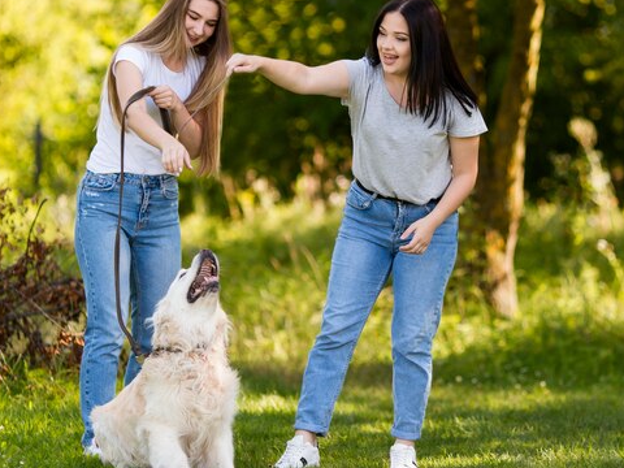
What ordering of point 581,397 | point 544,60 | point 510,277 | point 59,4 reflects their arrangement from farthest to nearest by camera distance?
point 59,4 → point 544,60 → point 510,277 → point 581,397

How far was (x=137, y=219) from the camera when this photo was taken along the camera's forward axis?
433 inches

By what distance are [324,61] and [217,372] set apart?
2132cm

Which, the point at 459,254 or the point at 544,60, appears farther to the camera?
the point at 544,60

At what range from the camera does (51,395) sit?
13.8 m

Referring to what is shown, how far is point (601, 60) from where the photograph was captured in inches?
1253

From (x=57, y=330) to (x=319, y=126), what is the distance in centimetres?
1807

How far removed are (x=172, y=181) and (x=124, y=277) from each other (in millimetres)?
561

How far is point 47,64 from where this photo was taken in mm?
45535

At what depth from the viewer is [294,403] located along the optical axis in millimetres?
15299

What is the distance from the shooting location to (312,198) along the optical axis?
2942 centimetres

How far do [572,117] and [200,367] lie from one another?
24908mm

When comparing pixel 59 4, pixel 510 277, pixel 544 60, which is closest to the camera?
pixel 510 277

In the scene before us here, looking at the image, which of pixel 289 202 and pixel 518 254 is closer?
pixel 518 254

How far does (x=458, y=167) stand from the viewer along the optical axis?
10906mm

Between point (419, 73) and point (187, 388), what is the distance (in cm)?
174

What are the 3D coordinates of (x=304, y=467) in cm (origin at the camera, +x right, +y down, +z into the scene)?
(-3, 109, 1113)

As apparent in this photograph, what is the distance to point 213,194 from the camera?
36016mm

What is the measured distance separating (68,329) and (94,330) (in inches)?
137

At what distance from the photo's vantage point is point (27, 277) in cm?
1544

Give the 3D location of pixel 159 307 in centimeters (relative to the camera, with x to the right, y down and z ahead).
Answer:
(-67, 32, 1040)

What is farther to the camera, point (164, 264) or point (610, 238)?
point (610, 238)

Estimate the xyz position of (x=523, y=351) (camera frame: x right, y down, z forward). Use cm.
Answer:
(168, 94, 1904)
